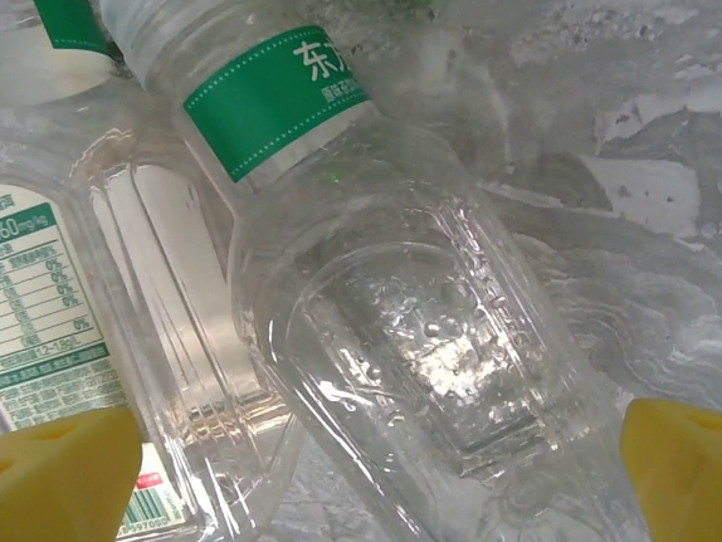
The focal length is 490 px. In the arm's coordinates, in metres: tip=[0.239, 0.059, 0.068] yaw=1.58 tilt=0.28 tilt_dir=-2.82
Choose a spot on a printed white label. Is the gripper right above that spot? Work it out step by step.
Printed white label: at (47, 316)
Going straight down, the gripper lands at: (396, 324)
Gap right in the image ≈ -0.113 m
Gap up in the image ≈ 0.002 m
Image right, in the arm's axes = (cos(yaw), sin(yaw)) = (cos(1.58), sin(1.58)) = (-0.009, 1.000)
Image up, in the arm's axes = (-sin(yaw), cos(yaw)) = (-1.000, -0.009)
Move = gap right * image right + gap up * image up = -0.113 * (-0.009, 1.000) + 0.002 * (-1.000, -0.009) = (-0.001, -0.113) m
Target = tip + move = (0.239, 0.059) + (-0.001, -0.113) = (0.238, -0.054) m
Distance to move = sqrt((-0.001)^2 + (-0.113)^2) = 0.113 m
Lined up (within 0.02 m)? 0.113 >= 0.02, so no
